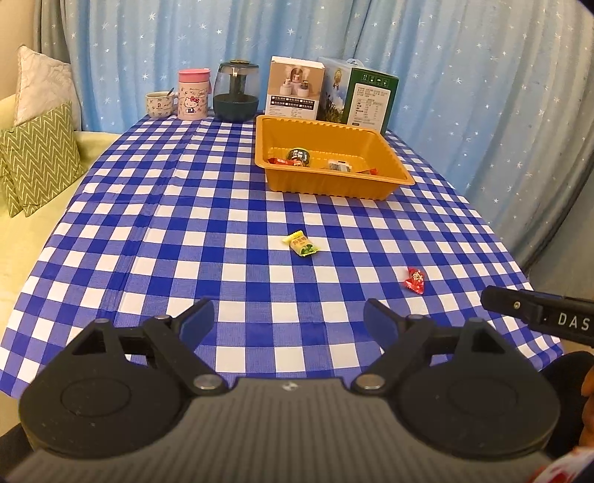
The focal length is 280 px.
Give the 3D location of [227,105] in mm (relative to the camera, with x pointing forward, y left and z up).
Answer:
(662, 162, 339)

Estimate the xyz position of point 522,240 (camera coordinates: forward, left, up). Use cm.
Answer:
(100.4, -115.2, -3.2)

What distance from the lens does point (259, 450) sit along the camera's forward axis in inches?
1.56

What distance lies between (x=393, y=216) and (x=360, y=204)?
0.06 metres

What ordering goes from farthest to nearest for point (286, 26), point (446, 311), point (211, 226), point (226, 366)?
point (286, 26) → point (211, 226) → point (446, 311) → point (226, 366)

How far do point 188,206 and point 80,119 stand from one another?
3.926 feet

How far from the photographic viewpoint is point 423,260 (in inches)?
15.17

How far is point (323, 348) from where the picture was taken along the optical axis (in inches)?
10.29

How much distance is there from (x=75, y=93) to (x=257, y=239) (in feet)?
4.32

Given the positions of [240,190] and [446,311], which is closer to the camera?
[446,311]

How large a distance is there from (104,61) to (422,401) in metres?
1.44

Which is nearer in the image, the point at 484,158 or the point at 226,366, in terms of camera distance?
the point at 226,366

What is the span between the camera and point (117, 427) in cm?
3.8

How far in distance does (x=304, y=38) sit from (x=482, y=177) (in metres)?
0.91

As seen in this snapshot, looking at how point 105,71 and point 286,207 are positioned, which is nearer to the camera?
point 286,207

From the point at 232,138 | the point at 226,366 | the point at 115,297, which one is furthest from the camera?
the point at 232,138

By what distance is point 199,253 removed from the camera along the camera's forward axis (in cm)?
33.5

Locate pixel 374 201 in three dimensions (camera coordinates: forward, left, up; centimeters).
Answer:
(48.9, -15.7, 6.0)

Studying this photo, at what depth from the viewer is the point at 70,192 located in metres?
0.89

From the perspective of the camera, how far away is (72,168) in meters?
0.92

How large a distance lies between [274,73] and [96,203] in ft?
1.63

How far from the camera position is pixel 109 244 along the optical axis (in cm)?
31.5

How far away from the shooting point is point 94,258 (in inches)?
11.56
